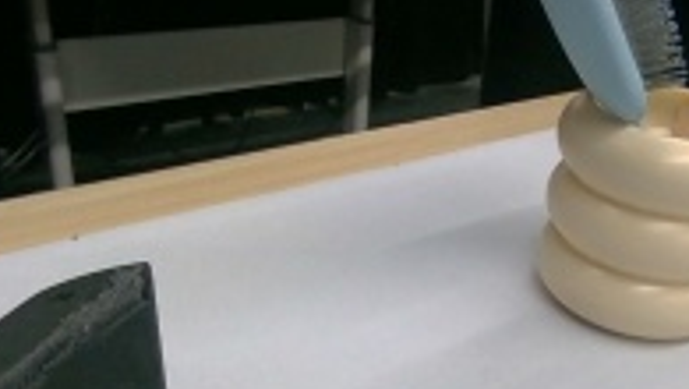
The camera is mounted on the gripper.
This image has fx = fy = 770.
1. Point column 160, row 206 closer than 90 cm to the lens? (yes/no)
yes
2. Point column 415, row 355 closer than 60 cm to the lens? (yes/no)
yes
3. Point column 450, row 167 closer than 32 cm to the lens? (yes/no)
no
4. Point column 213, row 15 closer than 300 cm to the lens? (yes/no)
yes
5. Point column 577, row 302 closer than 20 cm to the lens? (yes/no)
no
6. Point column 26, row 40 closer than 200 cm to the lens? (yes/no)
yes
